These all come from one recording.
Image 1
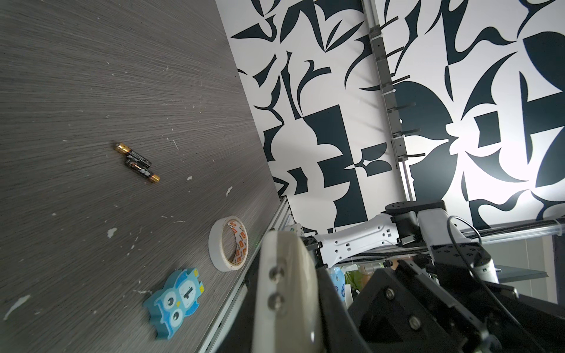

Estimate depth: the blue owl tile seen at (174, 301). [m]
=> 0.244 m
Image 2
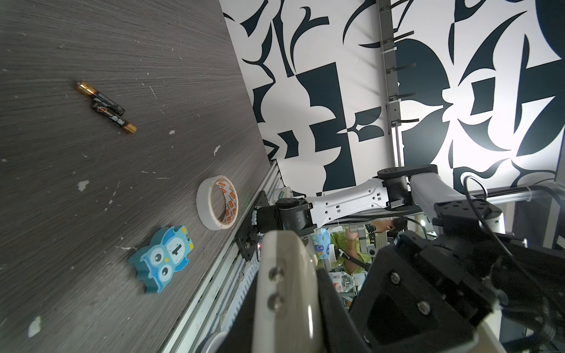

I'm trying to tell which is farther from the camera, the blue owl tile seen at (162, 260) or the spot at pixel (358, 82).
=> the spot at pixel (358, 82)
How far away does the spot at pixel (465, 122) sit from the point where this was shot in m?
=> 0.630 m
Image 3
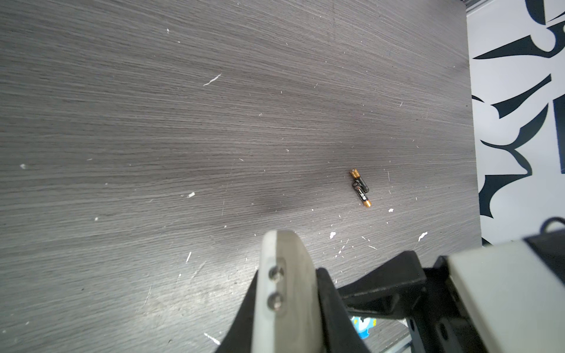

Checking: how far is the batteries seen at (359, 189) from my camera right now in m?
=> 0.303 m
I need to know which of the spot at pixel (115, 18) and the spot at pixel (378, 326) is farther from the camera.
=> the spot at pixel (378, 326)
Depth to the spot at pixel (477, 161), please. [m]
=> 0.580 m
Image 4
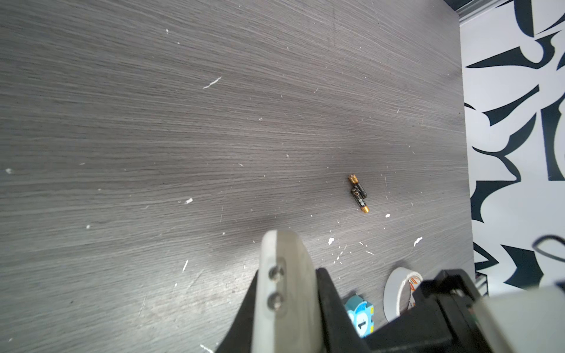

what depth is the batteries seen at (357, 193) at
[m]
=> 0.302 m
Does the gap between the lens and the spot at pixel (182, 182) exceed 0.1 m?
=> yes
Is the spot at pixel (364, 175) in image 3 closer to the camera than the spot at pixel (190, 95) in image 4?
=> no
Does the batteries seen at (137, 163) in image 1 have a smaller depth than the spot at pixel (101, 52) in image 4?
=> no
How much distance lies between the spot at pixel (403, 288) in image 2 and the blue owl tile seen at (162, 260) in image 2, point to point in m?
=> 0.251 m
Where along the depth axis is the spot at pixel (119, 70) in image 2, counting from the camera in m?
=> 0.244 m
